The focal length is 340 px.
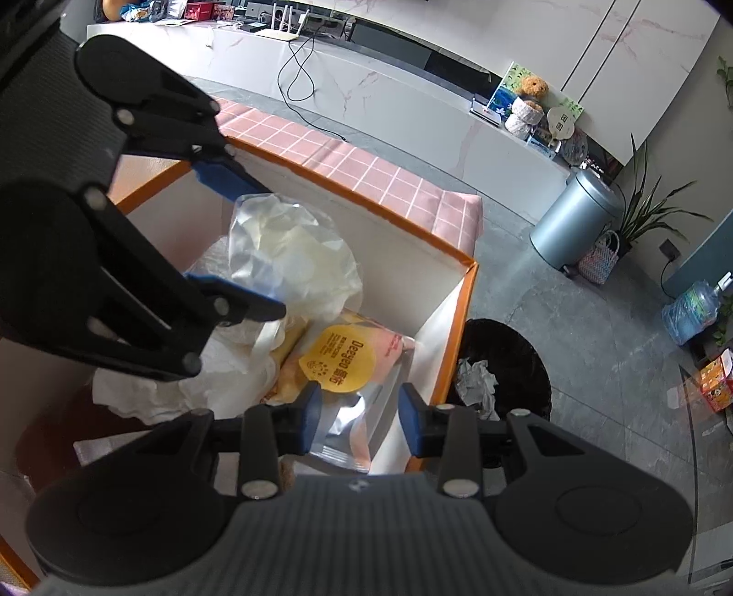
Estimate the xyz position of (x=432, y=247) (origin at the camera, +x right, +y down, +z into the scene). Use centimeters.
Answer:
(5.0, -4.3, 23.6)

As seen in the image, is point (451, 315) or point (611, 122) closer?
point (451, 315)

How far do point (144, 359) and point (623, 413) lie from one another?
4.633ft

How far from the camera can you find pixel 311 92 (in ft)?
4.44

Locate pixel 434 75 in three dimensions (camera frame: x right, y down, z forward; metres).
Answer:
(0.355, -1.142, 1.368)

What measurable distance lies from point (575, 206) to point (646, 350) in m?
0.84

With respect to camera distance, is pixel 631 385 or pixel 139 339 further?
pixel 631 385

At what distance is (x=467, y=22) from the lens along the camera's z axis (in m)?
1.09

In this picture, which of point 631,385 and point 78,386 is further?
point 631,385

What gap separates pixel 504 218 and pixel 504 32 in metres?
0.90

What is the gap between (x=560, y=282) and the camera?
1.26m

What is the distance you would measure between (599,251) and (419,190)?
1.26 metres

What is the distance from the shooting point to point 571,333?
110.4 cm

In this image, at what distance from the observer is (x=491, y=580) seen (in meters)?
0.04

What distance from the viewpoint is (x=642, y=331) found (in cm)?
132.2

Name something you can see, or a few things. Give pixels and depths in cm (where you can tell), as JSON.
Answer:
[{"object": "pink checked cloth", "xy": [367, 170], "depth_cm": 47.4}, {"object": "black waste basket", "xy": [518, 349], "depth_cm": 63.0}, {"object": "round yellow label", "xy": [339, 362], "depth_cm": 23.0}, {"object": "metal bin", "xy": [573, 229], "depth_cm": 117.2}, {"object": "bag", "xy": [293, 248]}]

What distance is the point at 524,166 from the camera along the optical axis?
128.6 centimetres

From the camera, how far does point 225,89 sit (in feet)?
4.57
